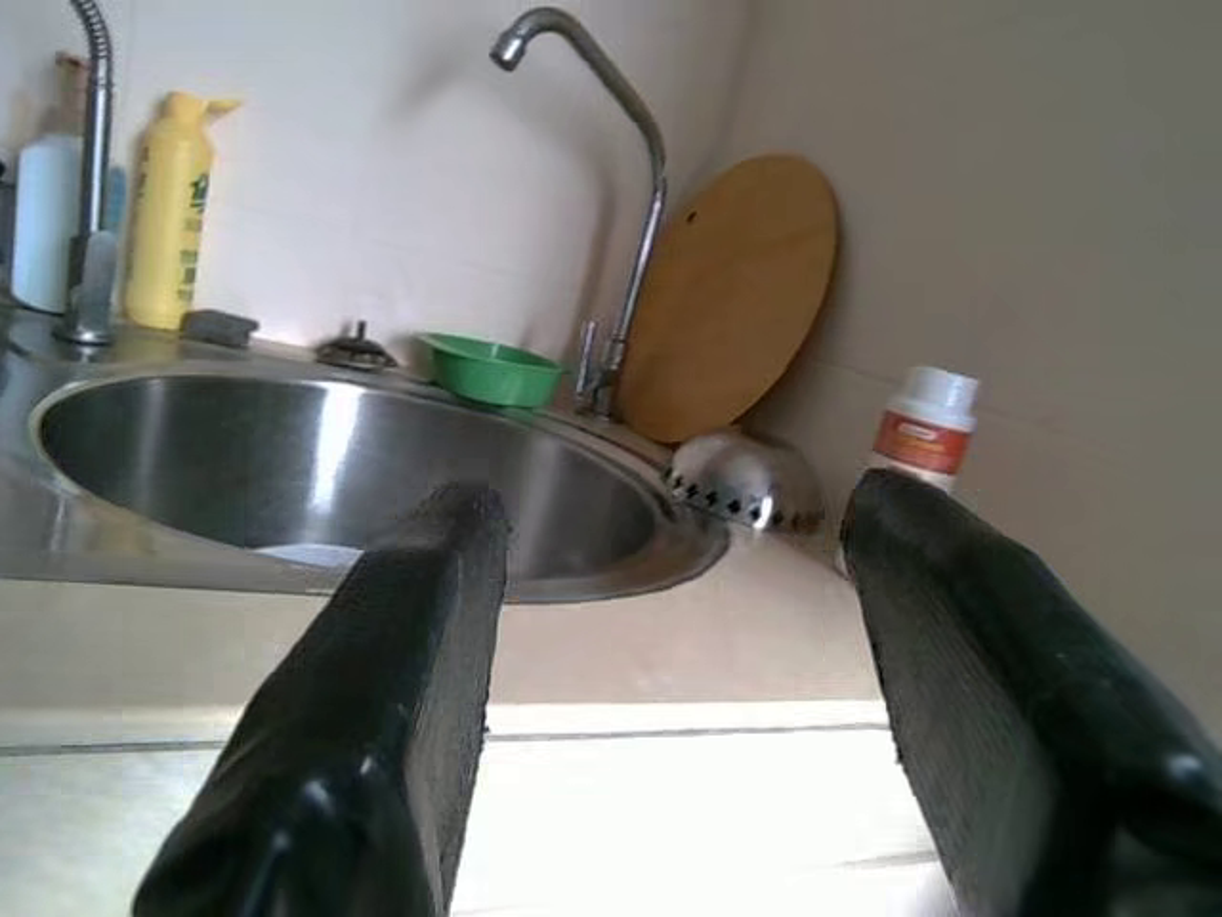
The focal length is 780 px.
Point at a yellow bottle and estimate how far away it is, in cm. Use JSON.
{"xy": [170, 209], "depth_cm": 60.0}
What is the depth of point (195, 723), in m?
0.204
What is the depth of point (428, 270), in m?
0.742
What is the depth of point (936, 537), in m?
0.080
